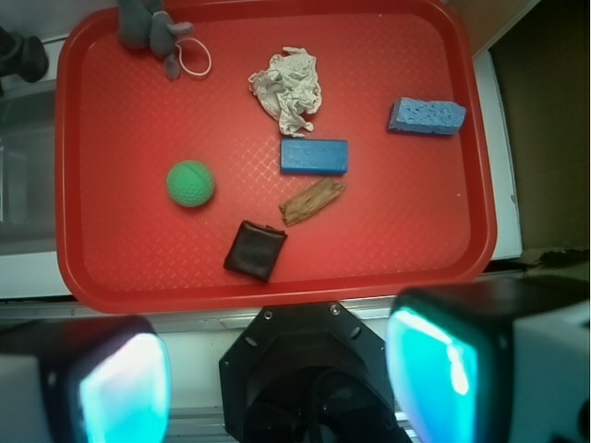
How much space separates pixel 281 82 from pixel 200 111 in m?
0.083

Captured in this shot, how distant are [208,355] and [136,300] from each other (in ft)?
0.274

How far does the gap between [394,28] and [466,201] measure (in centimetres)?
19.3

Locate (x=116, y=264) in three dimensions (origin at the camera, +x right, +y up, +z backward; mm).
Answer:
(-155, -36, -283)

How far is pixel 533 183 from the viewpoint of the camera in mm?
277

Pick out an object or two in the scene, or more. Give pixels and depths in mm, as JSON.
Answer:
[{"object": "red tray", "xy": [101, 230], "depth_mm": 284}, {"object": "darker smooth blue block", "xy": [315, 155], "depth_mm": 279}, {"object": "blue sponge", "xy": [427, 116], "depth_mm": 277}, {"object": "grey plush toy", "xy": [148, 26], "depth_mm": 277}, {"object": "crumpled white cloth", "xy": [287, 87], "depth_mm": 269}, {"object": "green ball", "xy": [191, 183], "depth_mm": 261}]

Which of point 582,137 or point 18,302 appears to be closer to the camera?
point 582,137

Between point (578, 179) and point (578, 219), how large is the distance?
34 millimetres

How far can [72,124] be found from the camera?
0.933 feet

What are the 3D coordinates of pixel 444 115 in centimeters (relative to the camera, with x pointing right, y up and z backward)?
(15.3, 10.3, -27.6)

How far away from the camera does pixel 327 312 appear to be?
0.875 ft

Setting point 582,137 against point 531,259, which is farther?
point 531,259

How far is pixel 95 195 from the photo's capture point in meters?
0.286

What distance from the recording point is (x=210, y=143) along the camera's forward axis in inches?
11.44

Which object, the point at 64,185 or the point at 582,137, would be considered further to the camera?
the point at 64,185

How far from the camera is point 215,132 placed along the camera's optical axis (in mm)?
291

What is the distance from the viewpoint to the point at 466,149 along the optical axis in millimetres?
290

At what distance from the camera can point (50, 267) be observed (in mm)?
290
